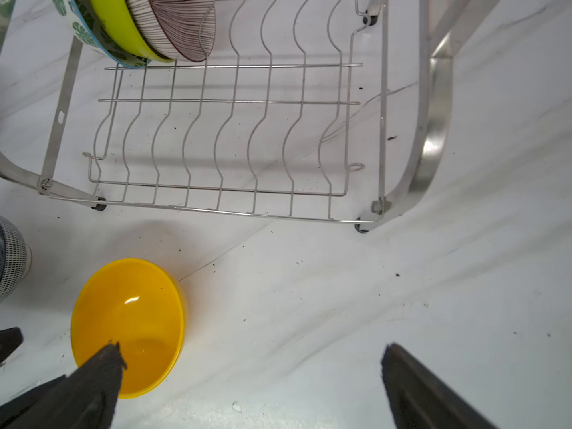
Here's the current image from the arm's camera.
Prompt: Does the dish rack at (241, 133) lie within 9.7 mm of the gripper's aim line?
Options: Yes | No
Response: No

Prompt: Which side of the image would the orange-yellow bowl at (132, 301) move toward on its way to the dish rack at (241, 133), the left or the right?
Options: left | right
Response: right

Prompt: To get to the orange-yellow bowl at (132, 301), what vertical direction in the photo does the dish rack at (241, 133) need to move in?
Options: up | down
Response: down

